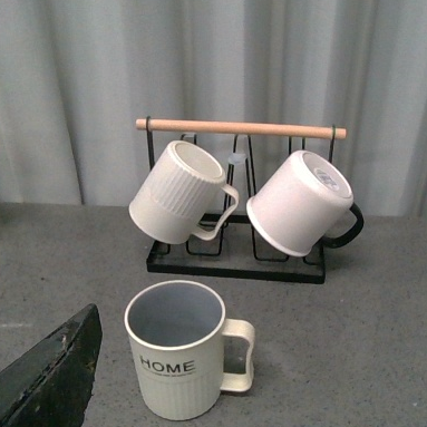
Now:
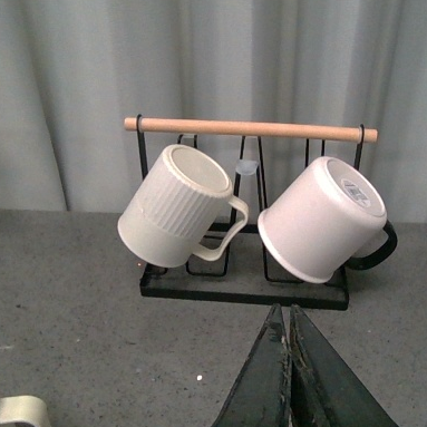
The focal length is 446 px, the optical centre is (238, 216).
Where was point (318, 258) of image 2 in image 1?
[297, 233]
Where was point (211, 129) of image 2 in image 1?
[208, 129]
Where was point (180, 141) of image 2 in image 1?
[182, 138]
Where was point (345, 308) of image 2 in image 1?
[321, 282]
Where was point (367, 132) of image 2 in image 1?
[337, 130]
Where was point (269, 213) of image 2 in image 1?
[256, 198]
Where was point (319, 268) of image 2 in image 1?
[298, 242]
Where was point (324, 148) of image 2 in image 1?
[305, 146]
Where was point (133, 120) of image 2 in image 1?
[143, 121]
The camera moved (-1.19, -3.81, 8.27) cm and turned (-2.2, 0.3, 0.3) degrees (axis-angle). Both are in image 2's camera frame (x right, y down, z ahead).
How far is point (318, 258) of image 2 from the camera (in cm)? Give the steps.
Match in image 1: (297, 233)
Lens distortion: small
With the camera's turn undone = (297, 233) rotated by (2.2, -0.3, -0.3) degrees = (295, 216)
Disparity in y = 216 - 258 = -42 px
Pixels from centre = 216 - 216 = 0 px
Depth = (focal length * move down - pixels from centre * move ahead) / disparity = (446 * (-3.81) - 0 * 8.27) / (-42) = (-1699.26 - 0) / (-42) = -1699.26 / (-42) = 40.5 cm
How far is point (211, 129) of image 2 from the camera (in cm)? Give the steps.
Match in image 1: (208, 129)
Lens distortion: small
With the camera's turn undone = (208, 129) rotated by (2.2, -0.3, -0.3) degrees = (205, 111)
Disparity in y = 111 - 129 = -18 px
Pixels from centre = 111 - 216 = -105 px
Depth = (focal length * move down - pixels from centre * move ahead) / disparity = (446 * (-3.81) - (-105) * 8.27) / (-18) = (-1699.26 - (-868.35)) / (-18) = -830.91 / (-18) = 46.2 cm
